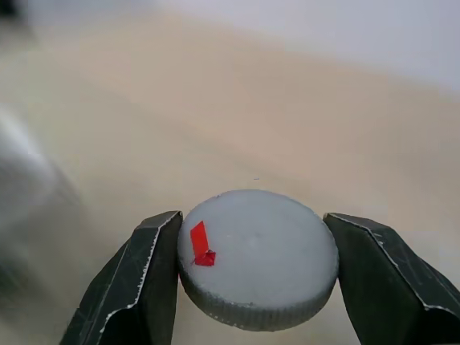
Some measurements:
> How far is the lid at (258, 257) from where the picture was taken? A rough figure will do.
About 0.08 meters.
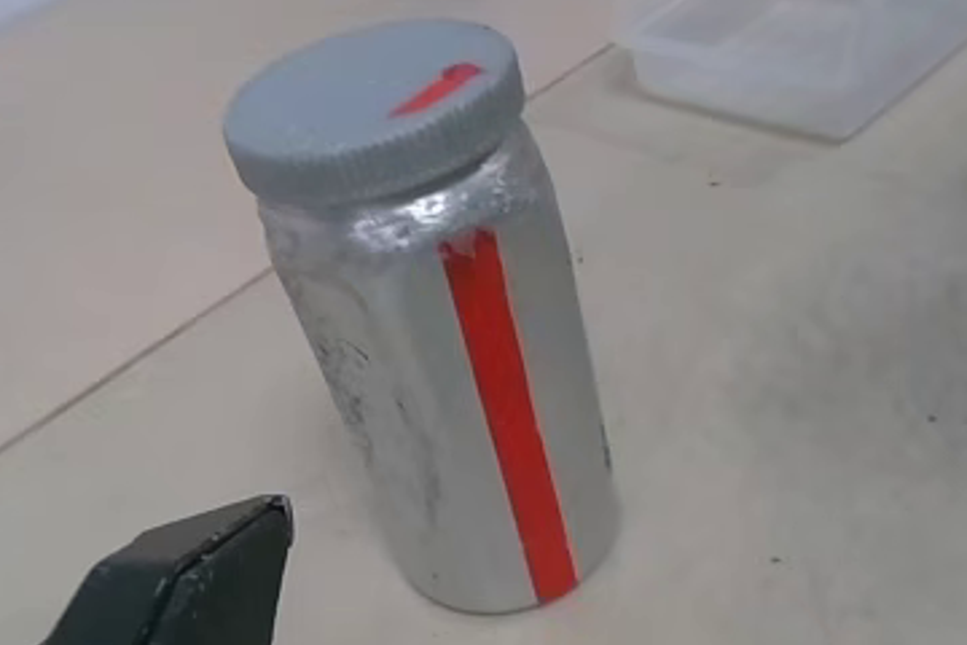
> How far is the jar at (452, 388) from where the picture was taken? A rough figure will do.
About 0.18 meters.
